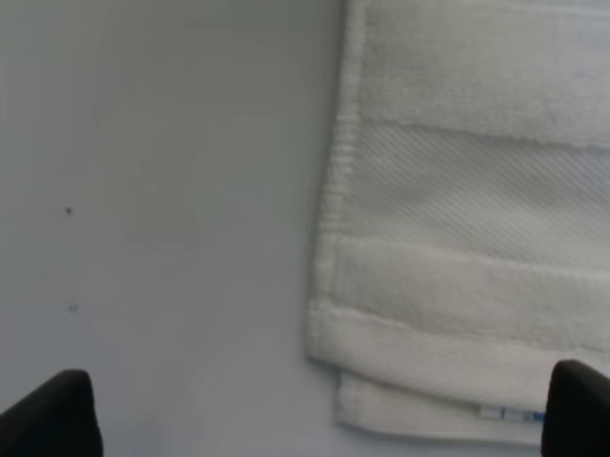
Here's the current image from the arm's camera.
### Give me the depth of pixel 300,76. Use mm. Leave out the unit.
140

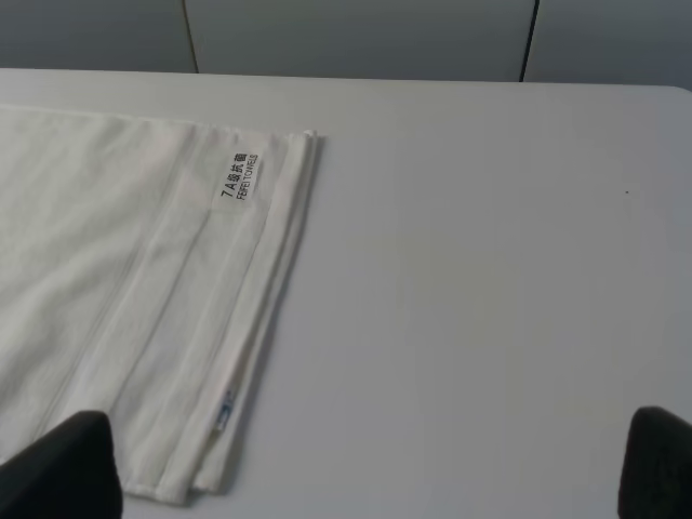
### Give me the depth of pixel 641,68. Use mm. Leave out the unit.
741

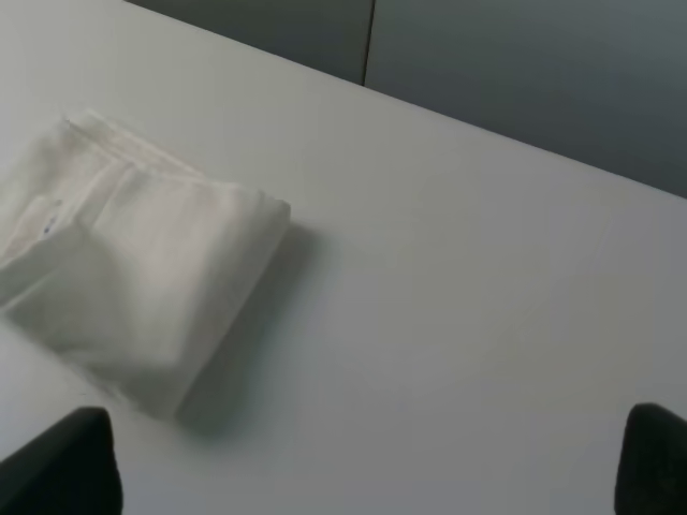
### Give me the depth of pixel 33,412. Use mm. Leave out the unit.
433

